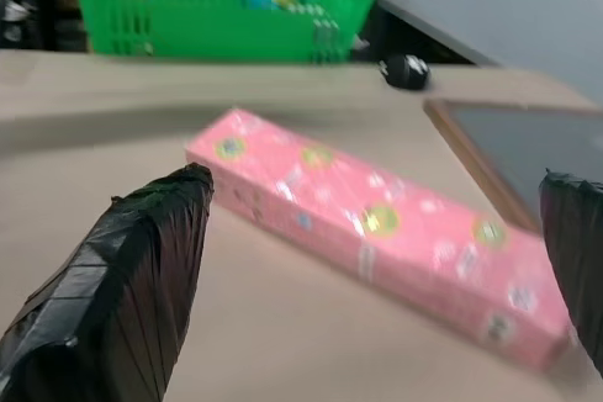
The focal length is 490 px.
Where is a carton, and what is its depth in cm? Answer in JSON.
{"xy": [381, 236], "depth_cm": 29.1}
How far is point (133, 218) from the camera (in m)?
0.07
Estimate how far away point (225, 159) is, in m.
0.34
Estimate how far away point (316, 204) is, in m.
0.31
